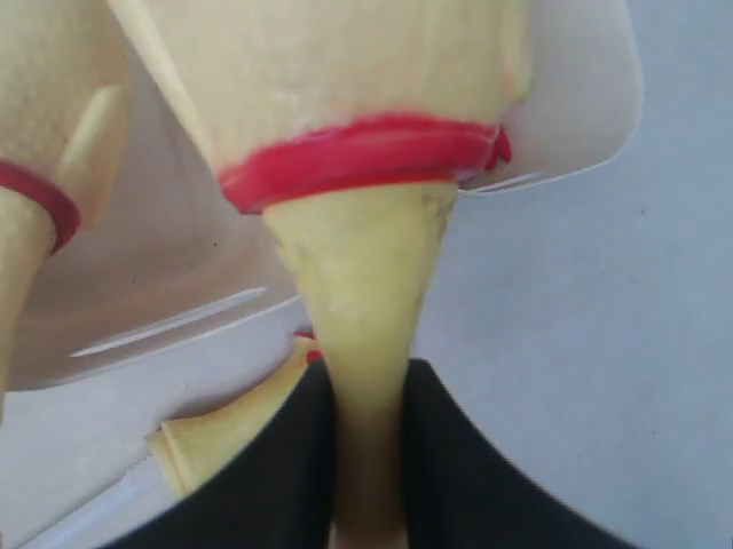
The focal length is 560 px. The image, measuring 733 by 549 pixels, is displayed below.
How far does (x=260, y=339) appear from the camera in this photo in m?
0.346

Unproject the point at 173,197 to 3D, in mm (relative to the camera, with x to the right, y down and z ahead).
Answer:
(-110, -29, 325)

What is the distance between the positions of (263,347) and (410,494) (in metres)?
0.260

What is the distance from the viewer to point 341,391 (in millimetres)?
106

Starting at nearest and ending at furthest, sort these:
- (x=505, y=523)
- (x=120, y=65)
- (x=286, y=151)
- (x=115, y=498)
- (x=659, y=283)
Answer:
(x=505, y=523) → (x=286, y=151) → (x=120, y=65) → (x=115, y=498) → (x=659, y=283)

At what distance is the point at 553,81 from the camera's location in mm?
341

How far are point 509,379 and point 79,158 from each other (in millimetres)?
348

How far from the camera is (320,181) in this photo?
0.095 metres

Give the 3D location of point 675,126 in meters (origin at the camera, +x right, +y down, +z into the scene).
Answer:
(0.297, -0.117, 0.545)

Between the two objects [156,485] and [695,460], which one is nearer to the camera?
[156,485]

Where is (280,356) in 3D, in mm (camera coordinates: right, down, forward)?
(-53, 67, 350)

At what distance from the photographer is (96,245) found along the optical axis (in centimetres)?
30.5

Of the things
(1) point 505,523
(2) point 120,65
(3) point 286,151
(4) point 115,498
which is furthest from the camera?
(4) point 115,498

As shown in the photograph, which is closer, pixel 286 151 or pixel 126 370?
pixel 286 151

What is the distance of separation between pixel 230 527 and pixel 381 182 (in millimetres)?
57

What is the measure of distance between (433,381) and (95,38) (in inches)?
6.26

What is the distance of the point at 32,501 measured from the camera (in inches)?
11.12

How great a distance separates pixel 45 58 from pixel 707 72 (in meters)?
0.614

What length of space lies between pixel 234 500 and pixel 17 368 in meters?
0.131

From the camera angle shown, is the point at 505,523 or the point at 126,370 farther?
the point at 126,370

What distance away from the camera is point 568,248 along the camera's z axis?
0.467 m

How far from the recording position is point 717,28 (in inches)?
23.26

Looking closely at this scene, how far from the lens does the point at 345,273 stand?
100 millimetres
